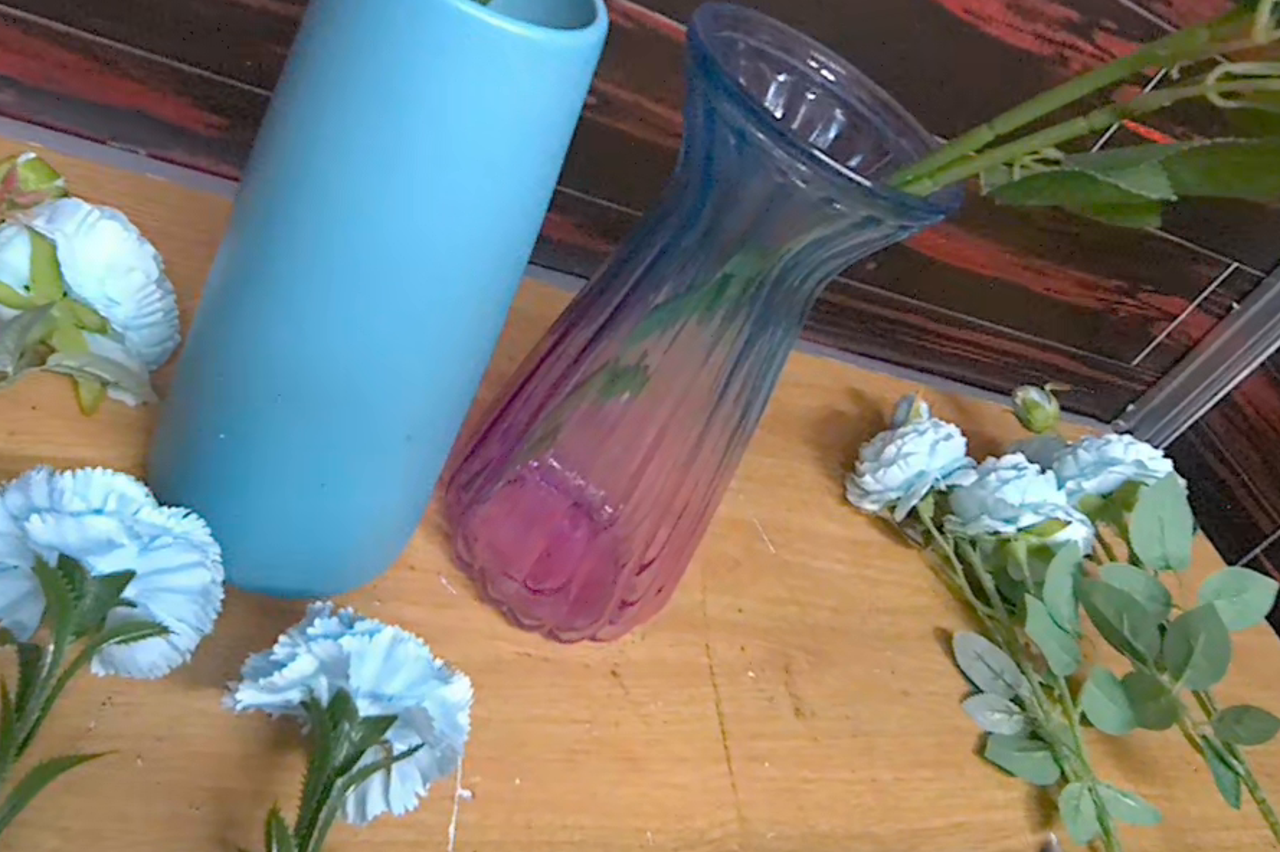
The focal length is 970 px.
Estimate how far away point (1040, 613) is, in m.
0.50
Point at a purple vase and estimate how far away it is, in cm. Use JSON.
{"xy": [580, 485], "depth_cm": 34.7}
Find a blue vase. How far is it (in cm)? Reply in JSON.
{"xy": [428, 102], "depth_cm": 24.1}
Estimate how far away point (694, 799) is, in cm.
36.7
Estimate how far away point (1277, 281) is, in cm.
76.4
